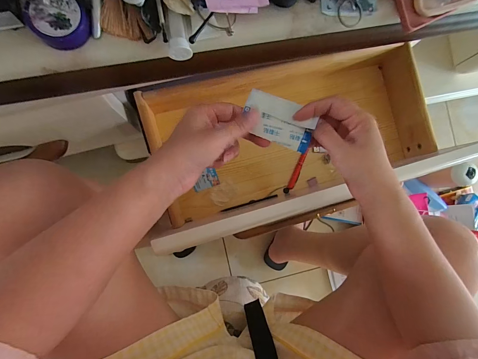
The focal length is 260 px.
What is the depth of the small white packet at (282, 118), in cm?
30.7
